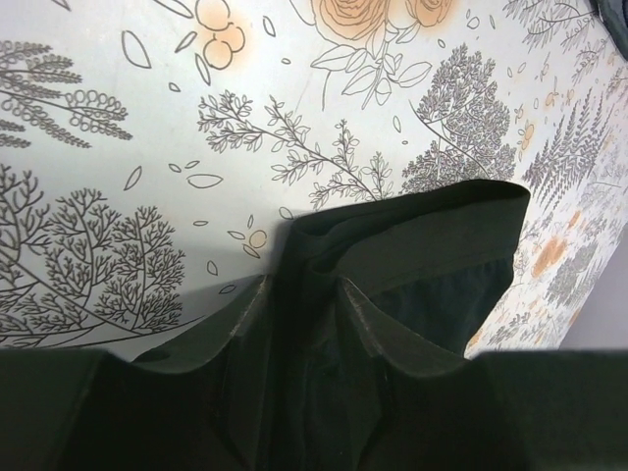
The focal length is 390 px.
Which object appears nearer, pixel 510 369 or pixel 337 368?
pixel 510 369

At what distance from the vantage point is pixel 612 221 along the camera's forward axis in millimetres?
529

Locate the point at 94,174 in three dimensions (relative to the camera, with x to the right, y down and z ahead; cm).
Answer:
(-5.4, -1.6, 9.7)

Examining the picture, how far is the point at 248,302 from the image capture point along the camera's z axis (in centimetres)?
11.2

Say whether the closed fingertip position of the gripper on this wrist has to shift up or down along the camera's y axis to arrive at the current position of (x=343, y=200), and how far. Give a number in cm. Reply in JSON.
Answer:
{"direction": "up", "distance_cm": 3.4}

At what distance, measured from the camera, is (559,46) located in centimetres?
22.2

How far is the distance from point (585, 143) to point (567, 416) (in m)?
0.37

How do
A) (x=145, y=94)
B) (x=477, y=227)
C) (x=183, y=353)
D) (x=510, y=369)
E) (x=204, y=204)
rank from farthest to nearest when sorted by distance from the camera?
(x=477, y=227) → (x=204, y=204) → (x=145, y=94) → (x=183, y=353) → (x=510, y=369)

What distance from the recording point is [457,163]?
0.20 meters

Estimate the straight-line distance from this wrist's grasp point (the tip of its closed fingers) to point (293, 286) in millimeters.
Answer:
7

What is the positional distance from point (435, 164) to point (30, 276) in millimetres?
171

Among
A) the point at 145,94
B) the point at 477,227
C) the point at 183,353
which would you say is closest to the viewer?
the point at 183,353

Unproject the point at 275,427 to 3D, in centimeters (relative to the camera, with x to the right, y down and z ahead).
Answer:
(-1.6, 9.4, 19.2)

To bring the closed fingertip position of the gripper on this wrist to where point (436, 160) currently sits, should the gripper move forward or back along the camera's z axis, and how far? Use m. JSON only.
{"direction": "forward", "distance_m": 0.042}

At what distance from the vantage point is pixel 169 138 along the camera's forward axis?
10.5 centimetres

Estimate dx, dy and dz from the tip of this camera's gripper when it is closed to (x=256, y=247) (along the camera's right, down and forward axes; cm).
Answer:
(-1.7, -1.5, -0.8)

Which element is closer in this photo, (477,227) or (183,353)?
(183,353)

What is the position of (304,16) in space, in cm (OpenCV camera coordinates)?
(0.0, -6.7, 11.5)

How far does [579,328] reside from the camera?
0.71m

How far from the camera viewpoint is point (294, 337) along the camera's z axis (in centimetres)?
16.6

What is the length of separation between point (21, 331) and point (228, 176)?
0.232 feet

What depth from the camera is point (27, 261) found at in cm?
9.6

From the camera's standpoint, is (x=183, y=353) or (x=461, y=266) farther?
(x=461, y=266)

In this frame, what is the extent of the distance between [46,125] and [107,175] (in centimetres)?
1.7

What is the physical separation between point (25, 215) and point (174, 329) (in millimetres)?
60

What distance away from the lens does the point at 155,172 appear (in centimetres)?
10.6

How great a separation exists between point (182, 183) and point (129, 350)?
0.191 ft
